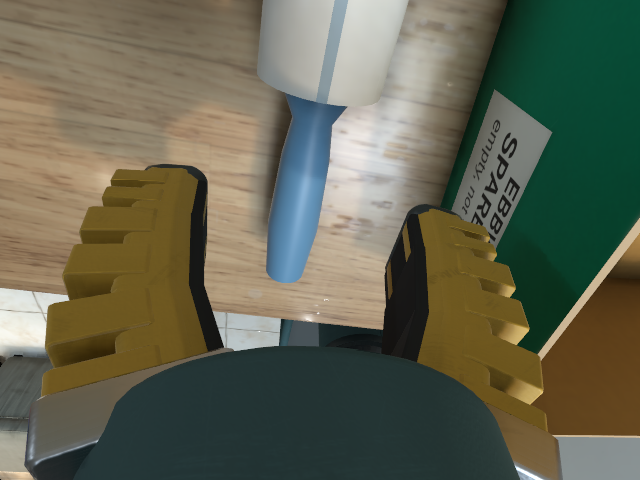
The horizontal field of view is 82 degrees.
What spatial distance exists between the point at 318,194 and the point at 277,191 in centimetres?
2.0

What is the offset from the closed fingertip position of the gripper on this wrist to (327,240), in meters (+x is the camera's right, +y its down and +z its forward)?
(0.010, 0.000, 0.120)

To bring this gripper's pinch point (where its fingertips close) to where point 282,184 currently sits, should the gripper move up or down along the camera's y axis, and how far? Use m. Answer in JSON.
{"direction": "up", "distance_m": 0.027}

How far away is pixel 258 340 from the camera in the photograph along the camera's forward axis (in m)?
1.77

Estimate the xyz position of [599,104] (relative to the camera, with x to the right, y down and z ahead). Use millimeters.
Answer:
(82, -40, 107)

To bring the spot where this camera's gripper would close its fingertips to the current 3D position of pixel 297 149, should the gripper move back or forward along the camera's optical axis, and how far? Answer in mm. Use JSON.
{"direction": "forward", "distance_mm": 42}

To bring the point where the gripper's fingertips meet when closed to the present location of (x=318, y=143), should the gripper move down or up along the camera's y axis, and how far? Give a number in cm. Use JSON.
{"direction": "up", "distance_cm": 4.3}

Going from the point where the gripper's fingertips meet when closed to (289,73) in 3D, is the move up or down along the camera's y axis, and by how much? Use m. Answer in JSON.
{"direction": "up", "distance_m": 0.059}

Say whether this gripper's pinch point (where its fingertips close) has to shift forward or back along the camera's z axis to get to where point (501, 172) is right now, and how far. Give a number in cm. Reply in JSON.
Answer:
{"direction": "forward", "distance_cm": 3.8}

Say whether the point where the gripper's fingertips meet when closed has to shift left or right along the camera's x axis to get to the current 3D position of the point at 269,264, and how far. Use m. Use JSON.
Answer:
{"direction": "left", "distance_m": 0.023}

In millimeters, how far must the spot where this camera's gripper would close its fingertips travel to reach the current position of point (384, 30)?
77

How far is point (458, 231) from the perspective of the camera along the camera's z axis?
0.11 m

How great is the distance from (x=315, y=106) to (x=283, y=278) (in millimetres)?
99

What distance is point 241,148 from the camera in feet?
0.65

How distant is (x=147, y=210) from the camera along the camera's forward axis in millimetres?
87

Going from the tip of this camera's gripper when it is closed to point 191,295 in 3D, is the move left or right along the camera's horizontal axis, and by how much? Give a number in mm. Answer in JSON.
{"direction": "left", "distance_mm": 21}

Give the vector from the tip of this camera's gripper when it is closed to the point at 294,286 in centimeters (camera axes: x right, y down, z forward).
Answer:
(-1.3, 3.3, 14.5)

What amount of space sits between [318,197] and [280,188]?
1.9cm

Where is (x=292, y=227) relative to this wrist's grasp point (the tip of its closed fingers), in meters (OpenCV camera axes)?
(-0.009, -0.007, 0.064)

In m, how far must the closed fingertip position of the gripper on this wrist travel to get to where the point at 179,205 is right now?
0.04
